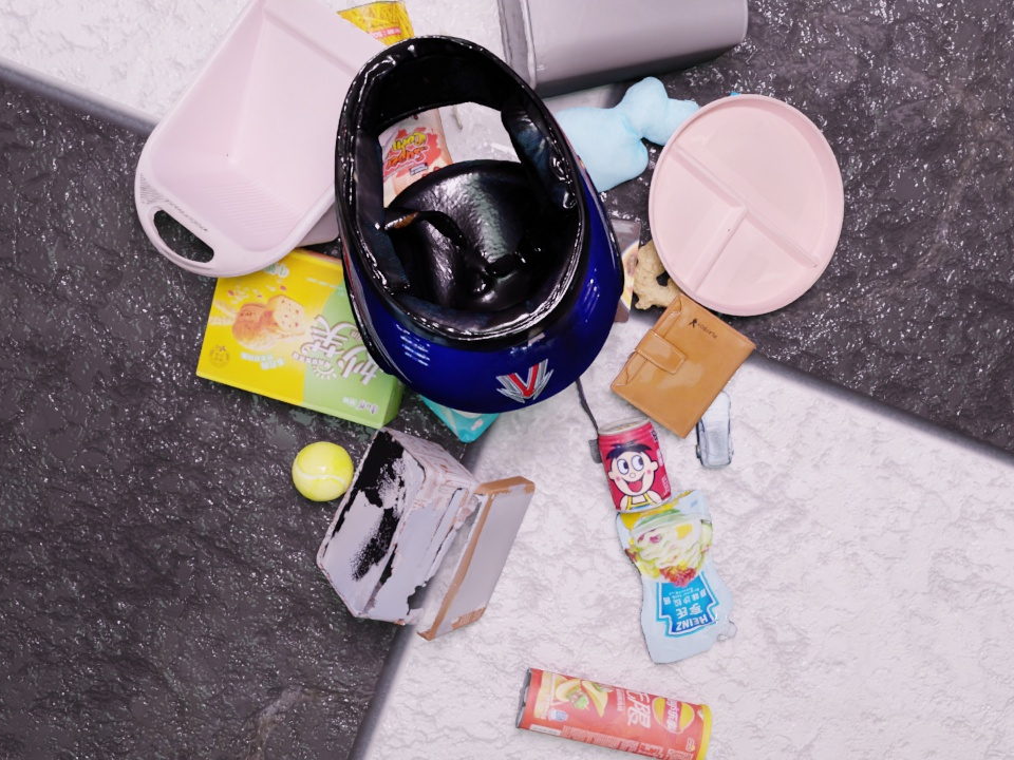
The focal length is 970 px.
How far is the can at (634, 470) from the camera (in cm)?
107.0
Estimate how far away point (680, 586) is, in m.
1.09
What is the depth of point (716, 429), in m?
1.07
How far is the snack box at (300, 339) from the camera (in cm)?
103.0
